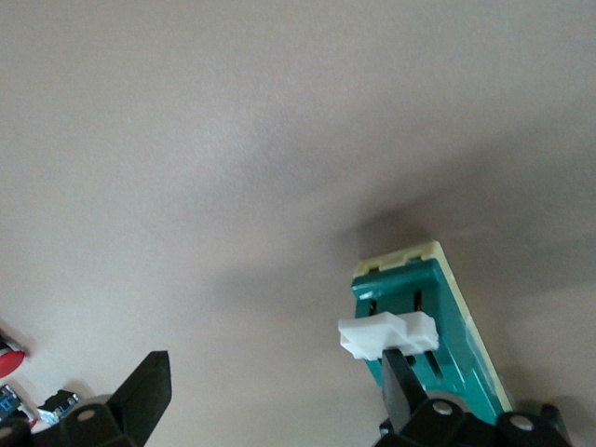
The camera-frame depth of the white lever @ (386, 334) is 146 mm.
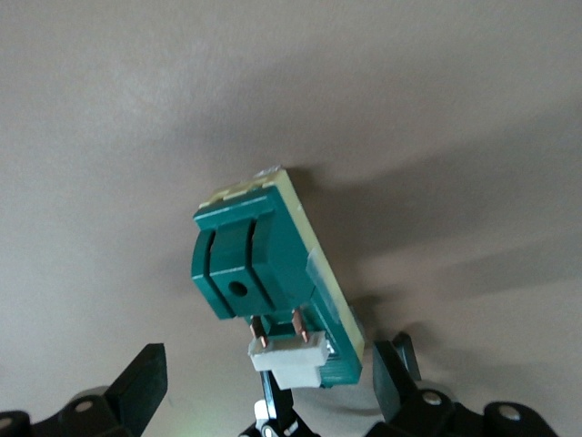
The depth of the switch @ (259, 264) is 135 mm.
